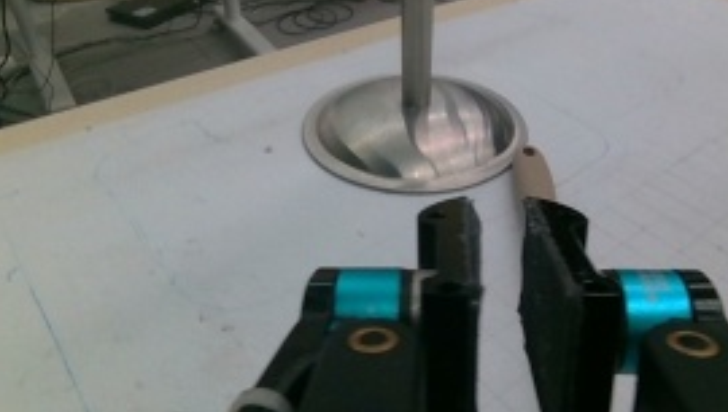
depth order the surface at [117, 389] vs the surface at [33, 95] - farther - The surface at [33, 95]
real distance the surface at [651, 359] to the surface at [683, 184] - 12.4 in
measured depth of the surface at [17, 71] - 71.1 in
the surface at [651, 359] z distance from camera - 2.5 in
the surface at [599, 216] camera depth - 12.3 in
